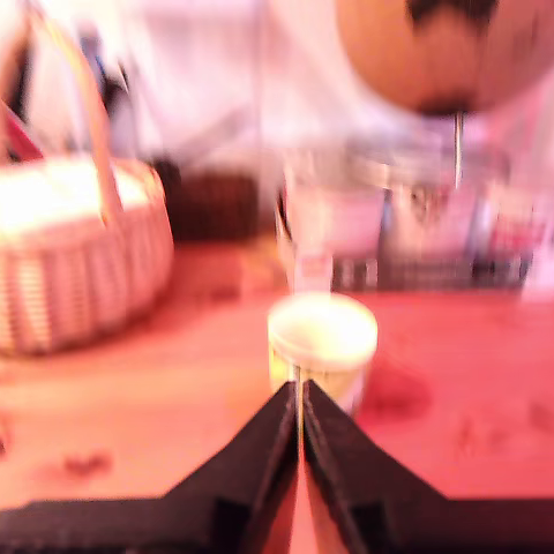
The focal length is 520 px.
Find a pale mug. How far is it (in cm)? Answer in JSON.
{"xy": [322, 343], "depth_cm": 43.6}
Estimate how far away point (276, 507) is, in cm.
8.7
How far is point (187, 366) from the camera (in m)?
0.46
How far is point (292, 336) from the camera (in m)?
0.42
